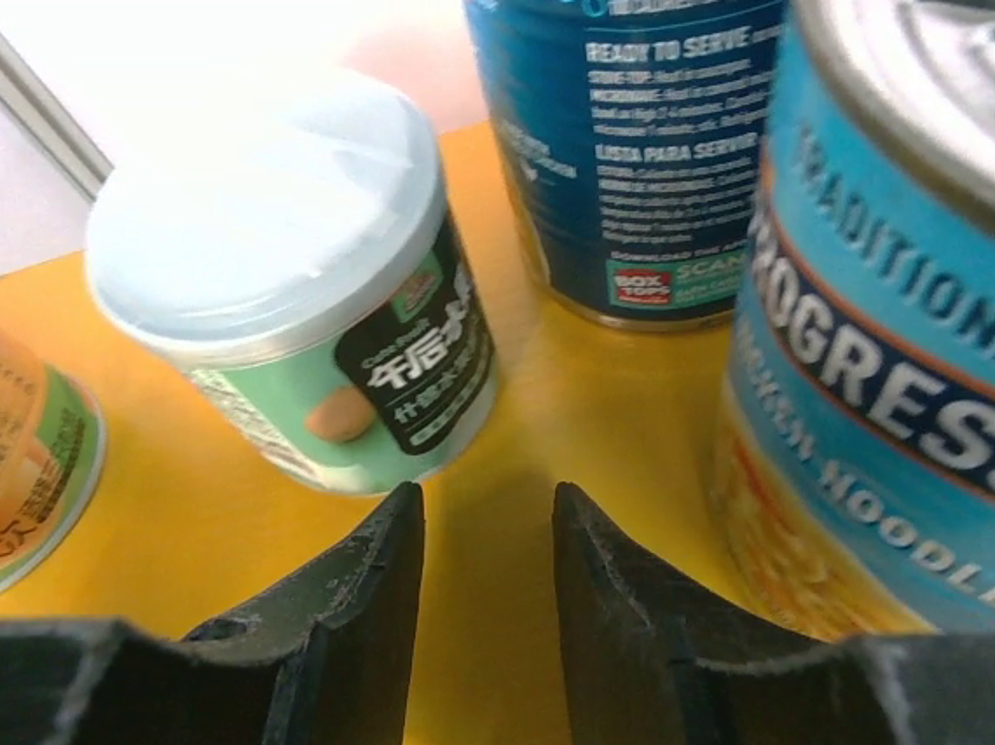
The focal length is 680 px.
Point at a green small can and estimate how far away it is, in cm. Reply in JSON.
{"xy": [297, 278], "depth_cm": 10.8}
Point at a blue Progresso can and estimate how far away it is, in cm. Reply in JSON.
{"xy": [906, 349], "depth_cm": 5.9}
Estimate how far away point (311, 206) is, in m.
0.115
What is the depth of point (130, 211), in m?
0.122
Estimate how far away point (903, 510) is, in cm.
7.3
